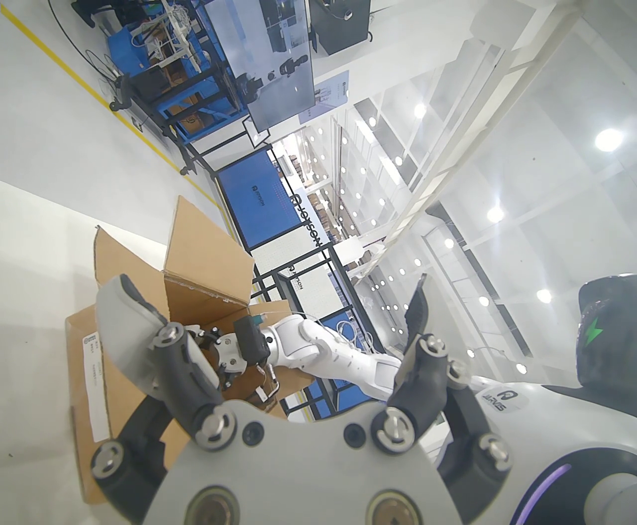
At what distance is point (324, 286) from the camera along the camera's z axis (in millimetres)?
3444

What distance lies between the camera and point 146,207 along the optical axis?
1.780 meters

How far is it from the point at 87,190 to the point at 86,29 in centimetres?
192.6

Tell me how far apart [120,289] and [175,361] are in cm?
4.1

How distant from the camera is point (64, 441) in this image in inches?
9.78

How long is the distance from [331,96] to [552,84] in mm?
3447

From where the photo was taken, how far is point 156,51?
2142mm

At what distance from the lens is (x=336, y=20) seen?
2739mm

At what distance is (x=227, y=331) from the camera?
57.4 cm

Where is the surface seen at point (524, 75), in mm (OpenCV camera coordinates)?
(3601, -3131, 3494)

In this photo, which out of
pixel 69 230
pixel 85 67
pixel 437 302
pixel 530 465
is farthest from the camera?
pixel 85 67

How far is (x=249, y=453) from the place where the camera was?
5.4cm

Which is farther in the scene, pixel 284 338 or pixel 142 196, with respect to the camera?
pixel 142 196

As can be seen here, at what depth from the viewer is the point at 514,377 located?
4660 millimetres

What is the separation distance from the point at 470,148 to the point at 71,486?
6014 mm

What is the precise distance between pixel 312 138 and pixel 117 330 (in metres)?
6.452

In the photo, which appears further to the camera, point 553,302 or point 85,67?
point 553,302

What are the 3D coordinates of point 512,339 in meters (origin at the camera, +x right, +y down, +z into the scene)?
(4.432, 1.542, 4.835)

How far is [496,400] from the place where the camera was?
1.374ft

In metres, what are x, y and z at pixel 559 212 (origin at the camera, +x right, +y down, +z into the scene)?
(4.018, -0.866, 3.479)

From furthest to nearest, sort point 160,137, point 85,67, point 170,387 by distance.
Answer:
point 160,137 → point 85,67 → point 170,387

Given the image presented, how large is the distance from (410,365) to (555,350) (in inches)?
236.14

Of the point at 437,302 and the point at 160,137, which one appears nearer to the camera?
the point at 437,302
